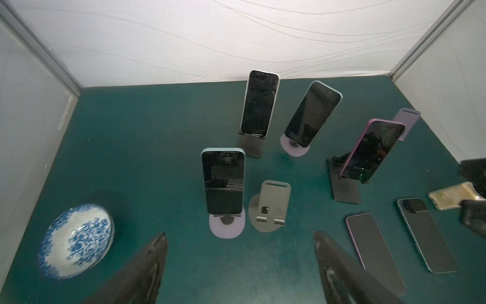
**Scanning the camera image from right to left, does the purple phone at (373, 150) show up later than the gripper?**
no

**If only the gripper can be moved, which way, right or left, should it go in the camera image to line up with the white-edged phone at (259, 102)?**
right

